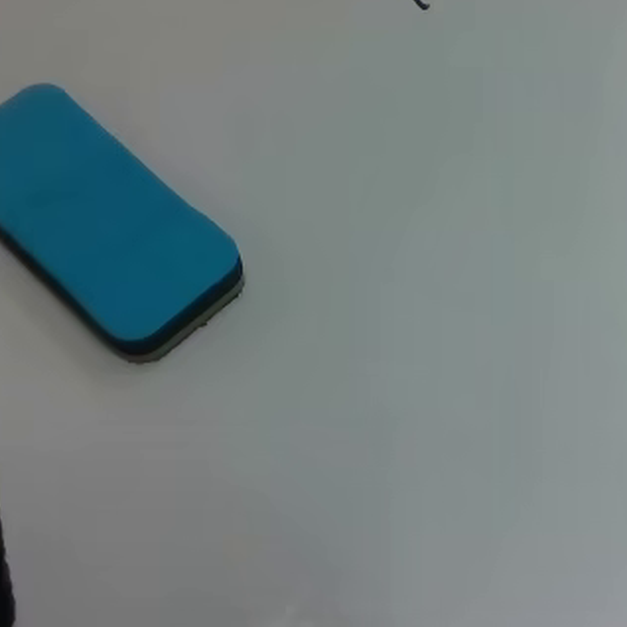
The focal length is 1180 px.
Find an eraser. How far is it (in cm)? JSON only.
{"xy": [91, 217], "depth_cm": 39.6}
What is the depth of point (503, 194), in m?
0.430
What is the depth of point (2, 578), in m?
0.119
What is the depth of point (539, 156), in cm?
44.0
